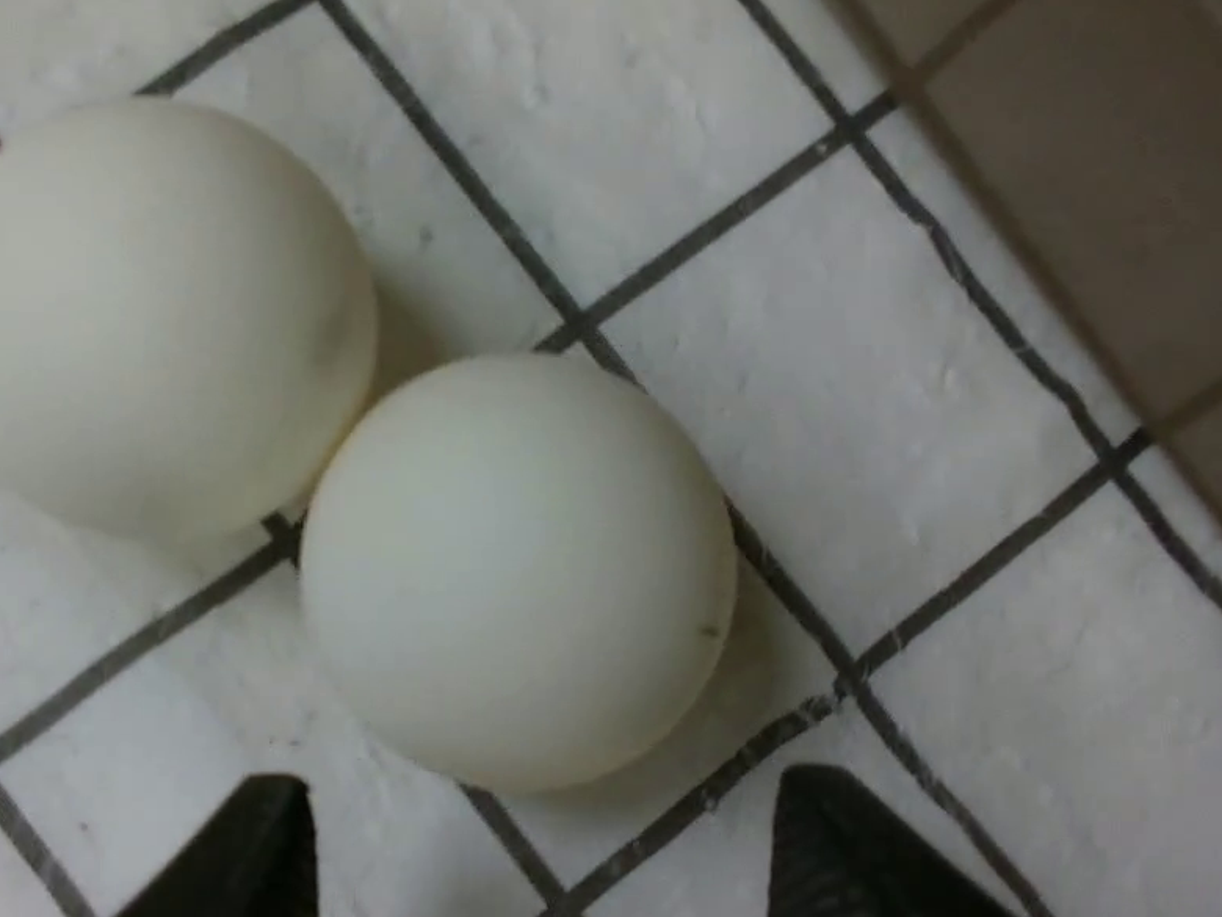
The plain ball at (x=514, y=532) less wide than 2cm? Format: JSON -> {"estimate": false}
